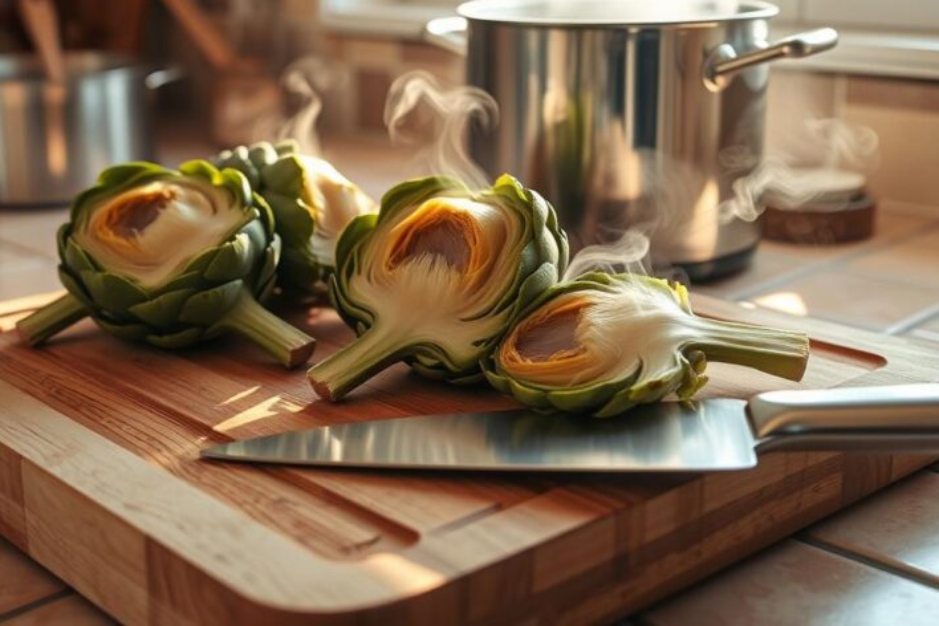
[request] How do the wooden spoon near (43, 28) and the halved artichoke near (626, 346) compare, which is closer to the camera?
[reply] The halved artichoke
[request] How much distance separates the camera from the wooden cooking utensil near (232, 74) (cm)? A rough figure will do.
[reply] 179 cm
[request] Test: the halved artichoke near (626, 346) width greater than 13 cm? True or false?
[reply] False
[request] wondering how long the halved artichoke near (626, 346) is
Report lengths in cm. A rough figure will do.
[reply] 16 cm
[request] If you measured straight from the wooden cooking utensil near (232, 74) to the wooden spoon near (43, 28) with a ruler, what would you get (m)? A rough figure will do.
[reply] 0.20 m
